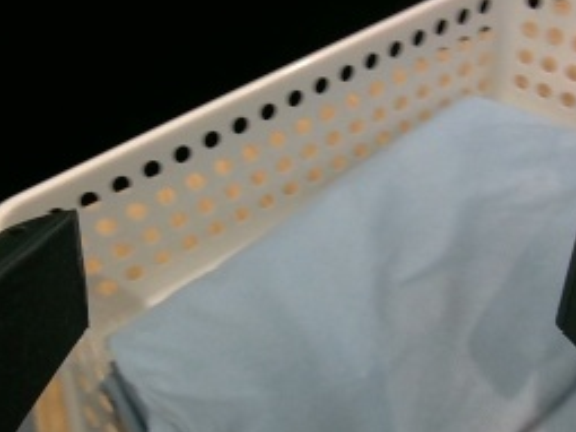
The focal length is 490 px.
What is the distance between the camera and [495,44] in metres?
0.282

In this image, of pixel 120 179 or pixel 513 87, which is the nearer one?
pixel 120 179

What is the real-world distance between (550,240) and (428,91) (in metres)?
0.135

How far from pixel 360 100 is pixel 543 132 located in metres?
0.088

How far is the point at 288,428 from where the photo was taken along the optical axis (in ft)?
0.527

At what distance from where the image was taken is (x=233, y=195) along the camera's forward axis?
24.4 centimetres

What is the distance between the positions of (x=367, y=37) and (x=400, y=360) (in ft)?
0.511

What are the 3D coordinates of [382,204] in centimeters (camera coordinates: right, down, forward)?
(4.2, -0.5, 22.0)

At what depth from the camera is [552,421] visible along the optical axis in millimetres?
121

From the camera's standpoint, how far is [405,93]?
0.269m

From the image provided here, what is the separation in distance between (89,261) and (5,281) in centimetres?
16.5

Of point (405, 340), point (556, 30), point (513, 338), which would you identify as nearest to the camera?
point (513, 338)

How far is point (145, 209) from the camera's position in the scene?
0.732 ft

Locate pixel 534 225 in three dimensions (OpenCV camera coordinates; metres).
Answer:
(0.088, 0.003, 0.178)

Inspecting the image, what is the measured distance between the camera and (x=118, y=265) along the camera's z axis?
230 mm

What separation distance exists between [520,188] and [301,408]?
0.124 metres

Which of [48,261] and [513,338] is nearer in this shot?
[48,261]

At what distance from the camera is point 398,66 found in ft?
0.848

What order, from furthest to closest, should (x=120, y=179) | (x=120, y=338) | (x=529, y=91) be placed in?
(x=529, y=91) → (x=120, y=179) → (x=120, y=338)

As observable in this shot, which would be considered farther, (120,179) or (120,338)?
(120,179)

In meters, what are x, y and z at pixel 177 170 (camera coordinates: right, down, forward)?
(-0.051, -0.021, 0.222)

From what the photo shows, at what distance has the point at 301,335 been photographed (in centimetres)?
18.6

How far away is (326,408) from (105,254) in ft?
0.403
